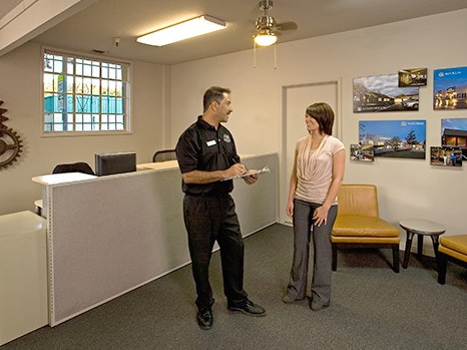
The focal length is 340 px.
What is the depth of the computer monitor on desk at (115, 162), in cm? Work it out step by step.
Opposite edges: (94, 165), (136, 162)
Physical span ~ 33.7 cm
Span in the image = sqrt((136 - 94)**2 + (165 - 162)**2) = 42 px
Depth = focal length * physical span / span in the image = 340 * 33.7 / 42 = 272.8 cm
